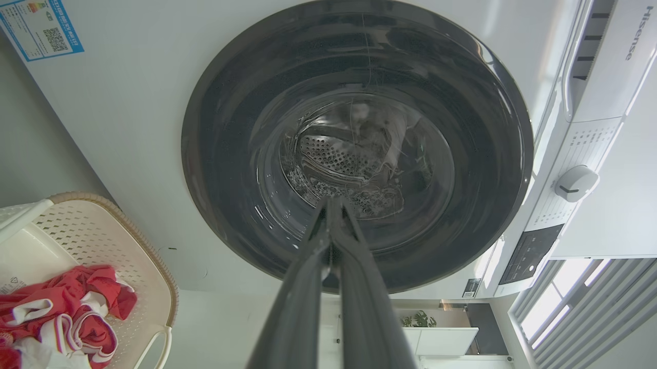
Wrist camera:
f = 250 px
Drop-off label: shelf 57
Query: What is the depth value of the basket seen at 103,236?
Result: 39.2 centimeters
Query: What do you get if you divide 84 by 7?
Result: Dividing 84 by 7 gives 12.
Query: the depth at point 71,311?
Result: 33.1 centimeters
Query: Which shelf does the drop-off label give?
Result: Shelf 57
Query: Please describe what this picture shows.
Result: A gripper points at the round door of a white washing machine, with a pale basket of red and white clothes beside it.
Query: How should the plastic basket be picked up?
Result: Hold it firmly by its handles and keep it level so nothing falls out.
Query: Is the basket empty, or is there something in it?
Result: It has something in it
